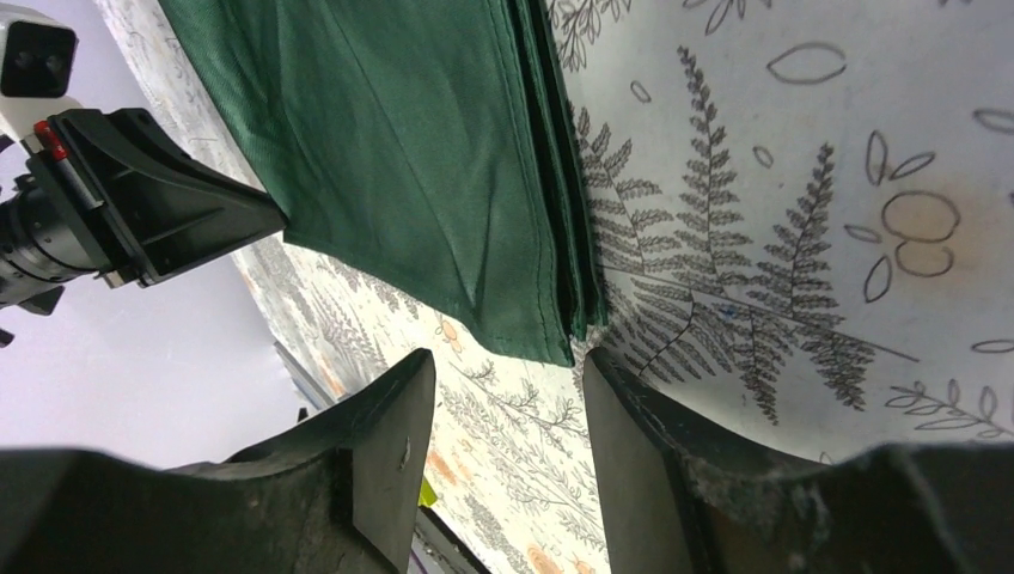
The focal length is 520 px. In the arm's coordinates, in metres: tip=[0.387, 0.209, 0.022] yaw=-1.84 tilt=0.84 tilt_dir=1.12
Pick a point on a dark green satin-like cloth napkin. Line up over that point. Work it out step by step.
Dark green satin-like cloth napkin: pixel (389, 101)
Going straight down, the gripper lands at: (539, 335)
Error right in the picture ≈ -0.068 m
Error up in the picture ≈ 0.052 m
Picture right, in the arm's axes = (cos(yaw), sin(yaw)) = (cos(-1.84), sin(-1.84)) = (-0.266, -0.964)
Picture up, in the arm's axes = (-sin(yaw), cos(yaw)) = (0.964, -0.266)
Move = error right × picture right + error up × picture up = -0.068 × (-0.266, -0.964) + 0.052 × (0.964, -0.266) = (0.068, 0.052) m
Target = tip + move = (0.387, 0.209) + (0.068, 0.052) = (0.455, 0.261) m
Distance to move = √(0.068² + 0.052²) = 0.086 m
Lined up already (within 0.02 m)? 0.086 ≥ 0.02, so no
